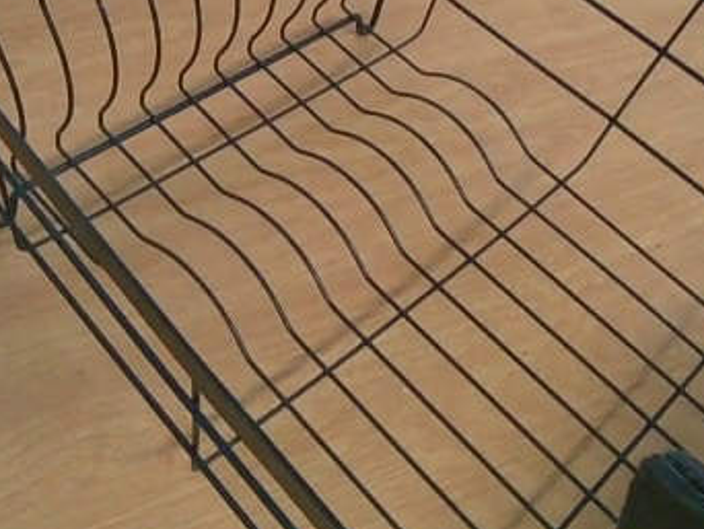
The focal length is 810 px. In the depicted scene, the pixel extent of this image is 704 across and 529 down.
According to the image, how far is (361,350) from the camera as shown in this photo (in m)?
0.407

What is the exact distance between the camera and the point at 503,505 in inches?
15.03

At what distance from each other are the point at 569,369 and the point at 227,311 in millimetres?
178

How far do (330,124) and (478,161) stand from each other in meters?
0.093

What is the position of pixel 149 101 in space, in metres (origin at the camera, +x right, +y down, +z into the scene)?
(-0.120, -0.096, 0.463)

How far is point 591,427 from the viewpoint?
0.413m

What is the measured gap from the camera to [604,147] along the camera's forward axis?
52.7cm

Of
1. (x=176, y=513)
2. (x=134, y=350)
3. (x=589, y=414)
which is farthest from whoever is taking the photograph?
(x=589, y=414)

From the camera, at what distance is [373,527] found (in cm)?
36.3

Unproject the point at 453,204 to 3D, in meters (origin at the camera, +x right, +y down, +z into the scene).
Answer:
(0.058, -0.035, 0.471)

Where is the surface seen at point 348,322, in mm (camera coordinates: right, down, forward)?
(-2, 28, 411)

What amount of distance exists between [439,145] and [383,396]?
0.172 metres

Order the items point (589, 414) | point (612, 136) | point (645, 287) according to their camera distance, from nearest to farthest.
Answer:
point (589, 414), point (645, 287), point (612, 136)

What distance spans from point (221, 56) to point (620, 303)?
266 mm

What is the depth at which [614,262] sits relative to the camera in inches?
18.71

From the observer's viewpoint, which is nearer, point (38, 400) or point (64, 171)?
point (38, 400)

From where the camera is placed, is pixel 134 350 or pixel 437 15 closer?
pixel 134 350

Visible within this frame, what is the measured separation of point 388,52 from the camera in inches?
20.58

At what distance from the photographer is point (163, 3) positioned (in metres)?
0.510

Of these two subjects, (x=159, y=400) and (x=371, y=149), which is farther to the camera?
(x=371, y=149)

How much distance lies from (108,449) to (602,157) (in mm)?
349

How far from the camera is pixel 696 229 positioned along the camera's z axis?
1.655ft

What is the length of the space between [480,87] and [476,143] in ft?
0.205
